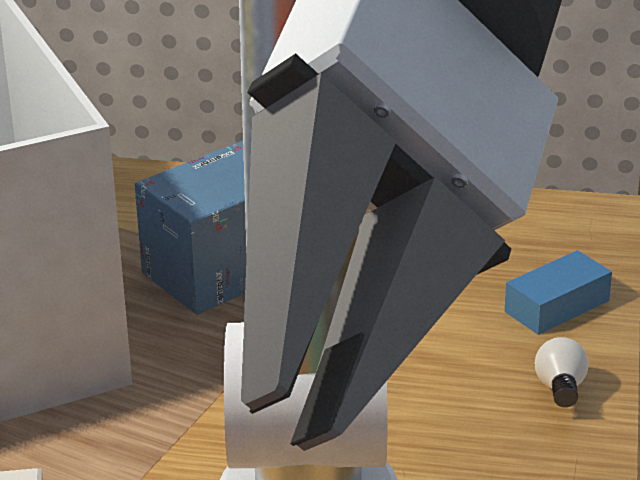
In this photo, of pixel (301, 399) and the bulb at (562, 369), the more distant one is the bulb at (562, 369).
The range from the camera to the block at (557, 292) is 102.3 cm.
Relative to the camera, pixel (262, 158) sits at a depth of 50.5 cm.
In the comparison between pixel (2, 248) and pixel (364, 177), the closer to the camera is pixel (364, 177).
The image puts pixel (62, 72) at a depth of 94.7 cm.
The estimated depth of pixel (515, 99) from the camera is 54.7 cm.
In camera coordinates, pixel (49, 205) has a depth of 90.3 cm.
